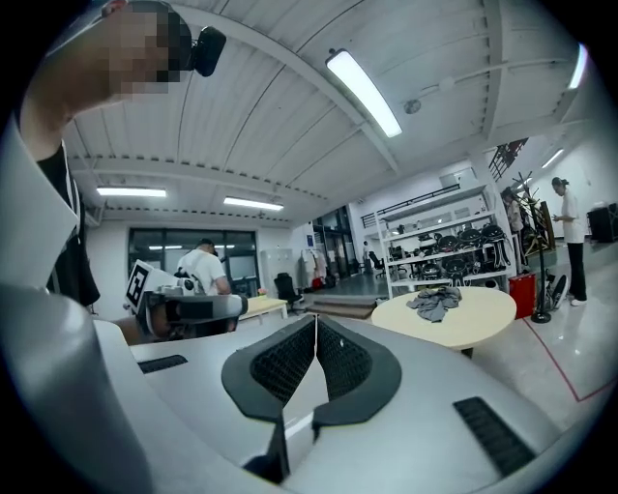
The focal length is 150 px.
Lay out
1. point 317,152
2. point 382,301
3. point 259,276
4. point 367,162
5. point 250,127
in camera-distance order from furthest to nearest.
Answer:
1. point 259,276
2. point 382,301
3. point 367,162
4. point 317,152
5. point 250,127

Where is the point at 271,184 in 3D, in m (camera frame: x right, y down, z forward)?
(-0.744, -1.225, 2.680)

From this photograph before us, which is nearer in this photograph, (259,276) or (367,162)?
(367,162)

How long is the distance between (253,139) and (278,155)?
46.3cm

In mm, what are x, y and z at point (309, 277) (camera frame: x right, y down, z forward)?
(-2, 1105, 5138)

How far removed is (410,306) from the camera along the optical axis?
896mm

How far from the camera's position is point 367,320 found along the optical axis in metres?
2.45

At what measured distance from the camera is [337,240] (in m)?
6.74

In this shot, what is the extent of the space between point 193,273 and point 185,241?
3.42m

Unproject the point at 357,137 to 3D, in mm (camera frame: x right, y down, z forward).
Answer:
(696, -1611, 1775)

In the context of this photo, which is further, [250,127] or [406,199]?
[406,199]

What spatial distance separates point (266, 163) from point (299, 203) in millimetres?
1786

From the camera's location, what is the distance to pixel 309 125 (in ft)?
4.99

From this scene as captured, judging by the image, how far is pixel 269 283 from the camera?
3896 mm

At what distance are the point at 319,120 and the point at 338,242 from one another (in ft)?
18.62

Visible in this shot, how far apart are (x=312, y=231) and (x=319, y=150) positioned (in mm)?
4069

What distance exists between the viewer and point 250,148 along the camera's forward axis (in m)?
1.75

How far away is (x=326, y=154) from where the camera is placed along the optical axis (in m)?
2.10

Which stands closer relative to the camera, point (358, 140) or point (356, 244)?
point (358, 140)

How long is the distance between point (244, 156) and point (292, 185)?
1213 mm

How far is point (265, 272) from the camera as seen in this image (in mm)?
4016

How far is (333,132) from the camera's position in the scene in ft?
5.50

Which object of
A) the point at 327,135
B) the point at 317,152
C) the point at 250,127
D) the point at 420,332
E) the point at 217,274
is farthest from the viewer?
the point at 317,152
